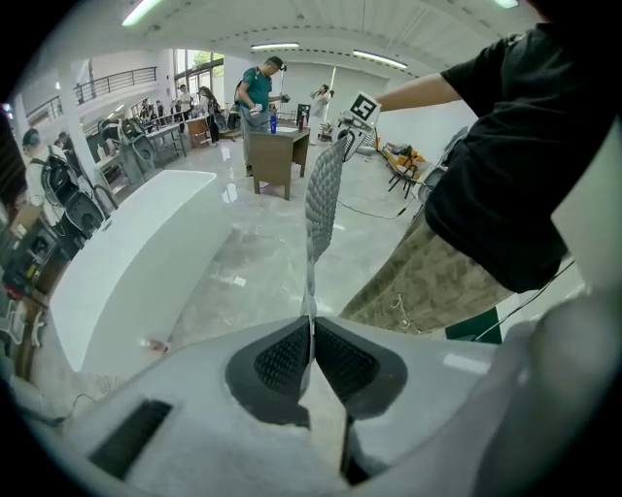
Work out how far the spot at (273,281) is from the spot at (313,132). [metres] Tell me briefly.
The spot at (273,281) and the spot at (313,132) are 4.405 metres apart.

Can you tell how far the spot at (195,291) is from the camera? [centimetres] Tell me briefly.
The spot at (195,291) is at a depth of 91.8 centimetres.

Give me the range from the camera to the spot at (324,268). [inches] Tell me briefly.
In camera coordinates, the spot at (324,268) has a depth of 48.7 inches.

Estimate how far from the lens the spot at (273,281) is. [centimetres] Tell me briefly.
The spot at (273,281) lies at roughly 109.5 centimetres from the camera.

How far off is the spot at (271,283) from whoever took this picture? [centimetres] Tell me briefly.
From the lens, the spot at (271,283) is about 107.8 centimetres away.

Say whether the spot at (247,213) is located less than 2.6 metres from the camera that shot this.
yes

